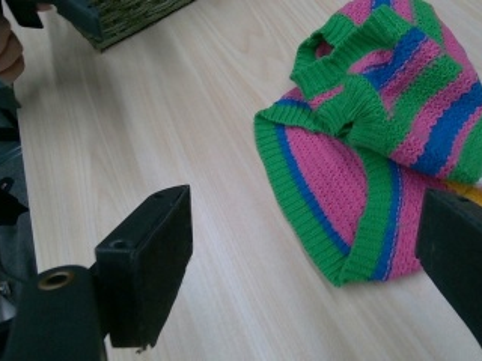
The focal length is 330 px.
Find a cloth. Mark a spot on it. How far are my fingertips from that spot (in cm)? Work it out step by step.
Where the fingertips would meet: pixel (298, 199), depth ≈ 11.2 cm
Cloth: pixel (372, 134), depth ≈ 19.4 cm
Forward = object depth - fingertip depth = 19.4 - 11.2 = 8.2 cm
Right of the fingertips ≈ 5.1 cm
Down from the fingertips ≈ -3.4 cm
Straight-line distance = √(forward² + right² + down²) = √(8.2² + 5.1² + (-3.4)²) = 10.2 cm
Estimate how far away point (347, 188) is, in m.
0.22
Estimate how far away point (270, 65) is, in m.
0.29
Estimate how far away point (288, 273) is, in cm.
21.2
